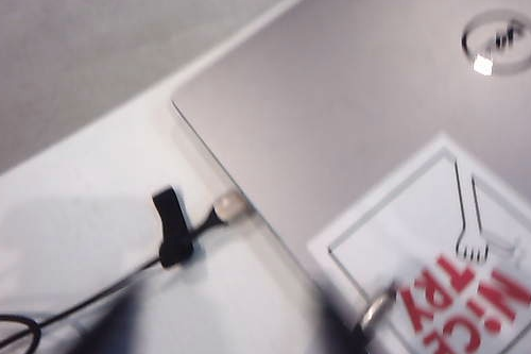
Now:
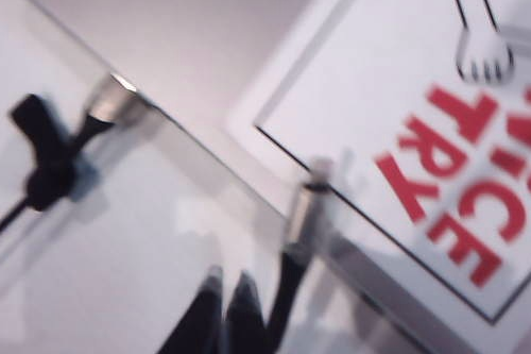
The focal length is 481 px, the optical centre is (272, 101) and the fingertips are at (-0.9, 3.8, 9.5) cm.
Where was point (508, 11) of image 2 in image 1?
[489, 224]
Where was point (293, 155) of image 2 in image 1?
[349, 274]
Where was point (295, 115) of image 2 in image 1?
[354, 250]
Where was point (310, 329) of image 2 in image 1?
out of view
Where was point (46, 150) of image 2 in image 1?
[173, 228]
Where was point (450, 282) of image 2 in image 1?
out of view
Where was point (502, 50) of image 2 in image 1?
[483, 245]
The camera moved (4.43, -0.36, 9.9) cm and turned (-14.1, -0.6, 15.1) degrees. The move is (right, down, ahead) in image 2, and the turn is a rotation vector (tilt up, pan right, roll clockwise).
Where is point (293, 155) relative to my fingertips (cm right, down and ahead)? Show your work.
Same point in image 1: (349, 274)
Lens distortion: small
Corrected for the turn = (349, 274) rotated by (14.1, 0.6, -15.1) degrees = (376, 125)
Shift in x = 376 - 293 = 83 px
Pixels from centre = 376 - 272 = 104 px
Depth = (focal length * move right - pixels from centre * move ahead) / shift = (481 * 4.43 - 104 * 9.9) / 83 = (2130.83 - 1029.6) / 83 = 1101.23 / 83 = 13.3 cm
Right of the camera = (x - centre x) * depth / focal length = (293 - 272) * 13.3 / 481 = 0.6 cm
Down from the camera = (y - centre y) * depth / focal length = (155 - 101) * 13.3 / 481 = 1.5 cm
Offset = (right, down, depth) - fingertips = (0.6, 1.5, 13.3) - (-0.9, 3.8, 9.5) = (1.5, -2.3, 3.8) cm
Is that point where the fingertips would close? no
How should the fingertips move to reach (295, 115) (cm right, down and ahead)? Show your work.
Same point in image 1: (354, 250)
Lens distortion: small
Corrected for the turn = (354, 250) rotated by (14.1, 0.6, -15.1) degrees = (375, 103)
Shift in x = 375 - 295 = 80 px
Pixels from centre = 375 - 272 = 103 px
Depth = (focal length * move right - pixels from centre * move ahead) / shift = (481 * 4.43 - 103 * 9.9) / 80 = (2130.83 - 1019.7) / 80 = 1111.13 / 80 = 13.9 cm
Right of the camera = (x - centre x) * depth / focal length = (295 - 272) * 13.9 / 481 = 0.7 cm
Down from the camera = (y - centre y) * depth / focal length = (115 - 101) * 13.9 / 481 = 0.4 cm
Offset = (right, down, depth) - fingertips = (0.7, 0.4, 13.9) - (-0.9, 3.8, 9.5) = (1.6, -3.4, 4.4) cm
Is that point where the fingertips would close? no
